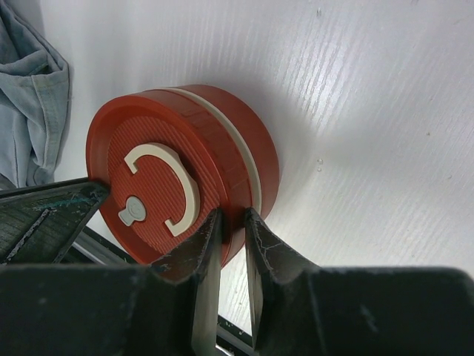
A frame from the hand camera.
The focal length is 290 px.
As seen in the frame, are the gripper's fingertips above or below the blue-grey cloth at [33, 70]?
below
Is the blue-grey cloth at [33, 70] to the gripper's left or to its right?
left
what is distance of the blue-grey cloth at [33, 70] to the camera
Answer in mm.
250mm
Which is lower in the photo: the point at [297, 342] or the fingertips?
the point at [297, 342]
